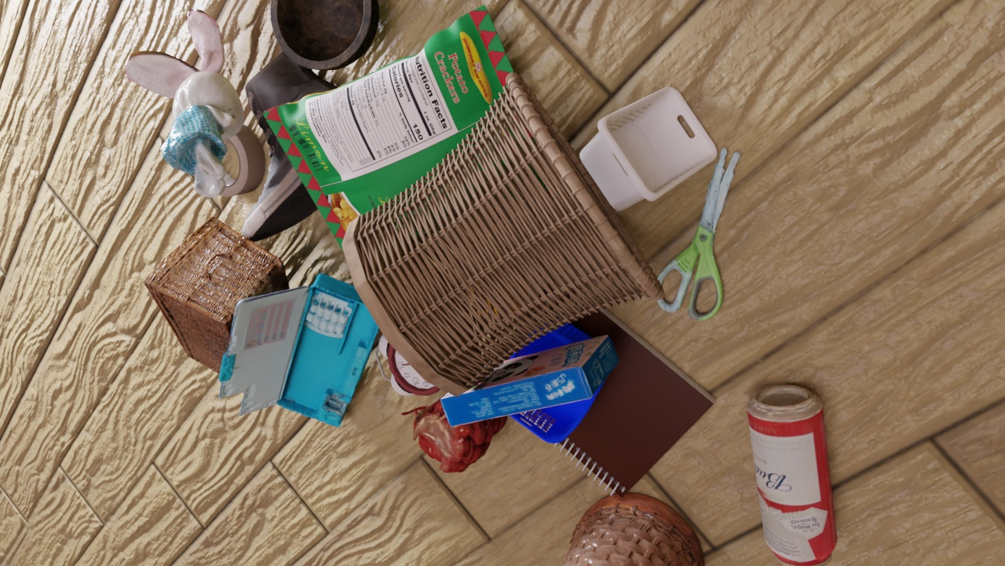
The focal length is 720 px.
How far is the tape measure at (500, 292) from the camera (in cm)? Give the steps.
Edge pixels: (470, 294), (527, 295)
True size ≈ 6.3 cm
Size in pixels = sqrt((527 - 470)^2 + (295 - 294)^2) = 57 px
Depth = focal length * true size / size in pixels = 720 * 6.3 / 57 = 79.6 cm
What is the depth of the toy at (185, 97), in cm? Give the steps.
Edge pixels: (149, 52), (217, 196)
True size ≈ 17.6 cm
Size in pixels = sqrt((217 - 149)^2 + (196 - 52)^2) = 159 px
Depth = focal length * true size / size in pixels = 720 * 17.6 / 159 = 79.7 cm
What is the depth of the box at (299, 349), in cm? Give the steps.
Edge pixels: (227, 348), (373, 347)
True size ≈ 18.0 cm
Size in pixels = sqrt((373 - 227)^2 + (348 - 347)^2) = 146 px
Depth = focal length * true size / size in pixels = 720 * 18.0 / 146 = 88.8 cm
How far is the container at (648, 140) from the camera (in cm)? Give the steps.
Edge pixels: (593, 180), (694, 113)
True size ≈ 10.8 cm
Size in pixels = sqrt((694 - 593)^2 + (180 - 113)^2) = 121 px
Depth = focal length * true size / size in pixels = 720 * 10.8 / 121 = 64.3 cm
